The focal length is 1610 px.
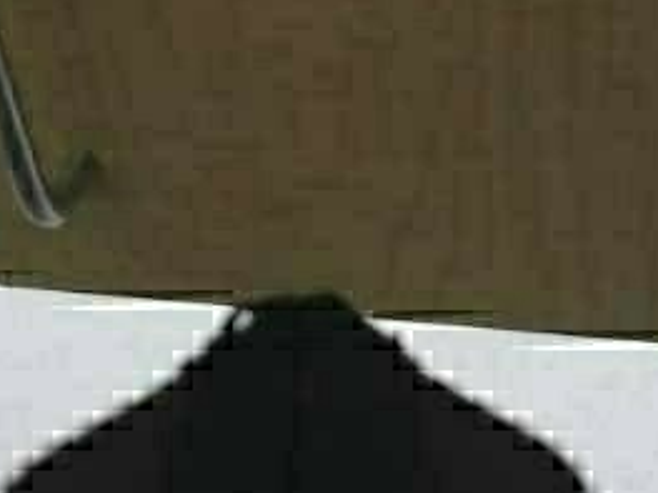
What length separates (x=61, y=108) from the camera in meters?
0.34

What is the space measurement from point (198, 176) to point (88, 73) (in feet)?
0.11

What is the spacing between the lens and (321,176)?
13.40 inches

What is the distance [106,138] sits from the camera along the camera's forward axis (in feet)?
1.14

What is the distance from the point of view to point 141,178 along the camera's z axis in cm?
35.5

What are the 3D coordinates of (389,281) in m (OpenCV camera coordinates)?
(0.013, 0.008, 0.359)

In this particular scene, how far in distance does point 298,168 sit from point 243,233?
27mm

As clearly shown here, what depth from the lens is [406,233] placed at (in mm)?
348

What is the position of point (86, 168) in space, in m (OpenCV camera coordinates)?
(-0.053, -0.017, 0.352)

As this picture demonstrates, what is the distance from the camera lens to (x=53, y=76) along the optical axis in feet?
1.11

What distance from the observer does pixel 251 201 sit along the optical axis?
353mm

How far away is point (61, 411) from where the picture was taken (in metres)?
0.78

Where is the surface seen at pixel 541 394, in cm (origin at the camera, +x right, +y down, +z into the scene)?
(9.9, 6.9, 75.1)

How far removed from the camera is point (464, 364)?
76.8cm
